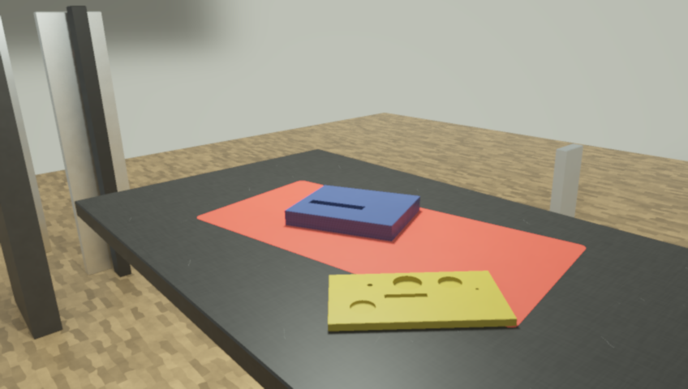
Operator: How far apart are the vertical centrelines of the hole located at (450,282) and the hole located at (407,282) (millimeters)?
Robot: 49
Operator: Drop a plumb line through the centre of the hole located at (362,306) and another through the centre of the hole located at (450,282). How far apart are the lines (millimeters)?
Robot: 113
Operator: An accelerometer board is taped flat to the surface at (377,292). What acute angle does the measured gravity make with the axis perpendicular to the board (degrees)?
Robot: 0
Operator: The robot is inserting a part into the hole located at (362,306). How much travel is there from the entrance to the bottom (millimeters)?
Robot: 4
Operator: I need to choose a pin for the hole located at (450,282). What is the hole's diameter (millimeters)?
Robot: 28
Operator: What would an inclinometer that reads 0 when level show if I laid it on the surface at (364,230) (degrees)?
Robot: 90
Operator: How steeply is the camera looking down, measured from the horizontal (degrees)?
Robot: 19
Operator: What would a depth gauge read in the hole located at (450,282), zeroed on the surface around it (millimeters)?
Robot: 5
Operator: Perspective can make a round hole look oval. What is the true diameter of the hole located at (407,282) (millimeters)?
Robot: 34
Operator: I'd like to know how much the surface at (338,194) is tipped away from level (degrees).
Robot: 0
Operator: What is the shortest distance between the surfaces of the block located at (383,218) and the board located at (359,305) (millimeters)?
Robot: 112
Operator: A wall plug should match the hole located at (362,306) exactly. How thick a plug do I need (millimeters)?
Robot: 28
